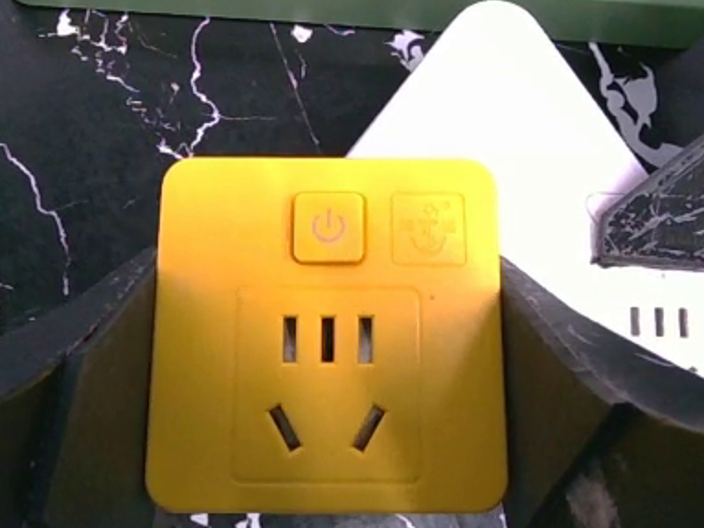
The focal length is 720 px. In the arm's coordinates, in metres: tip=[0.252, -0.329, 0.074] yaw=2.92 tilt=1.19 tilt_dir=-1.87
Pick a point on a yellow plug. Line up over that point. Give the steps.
Yellow plug: pixel (329, 350)
Spot straight below the gripper: (333, 274)
Error right in the picture ≈ -0.004 m
Error up in the picture ≈ -0.017 m
Picture right, in the arm's axes = (cos(yaw), sin(yaw)) = (cos(2.92), sin(2.92)) = (-0.976, 0.220)
Picture up, in the arm's axes = (-sin(yaw), cos(yaw)) = (-0.220, -0.976)
Move = error right · picture right + error up · picture up = -0.004 · (-0.976, 0.220) + (-0.017) · (-0.220, -0.976) = (0.008, 0.016) m
Goal = tip + move = (0.252, -0.329) + (0.008, 0.016) = (0.260, -0.313) m
Length of the move = √(0.008² + 0.016²) = 0.018 m
Already lined up (within 0.02 m)? 0.018 < 0.02, so yes
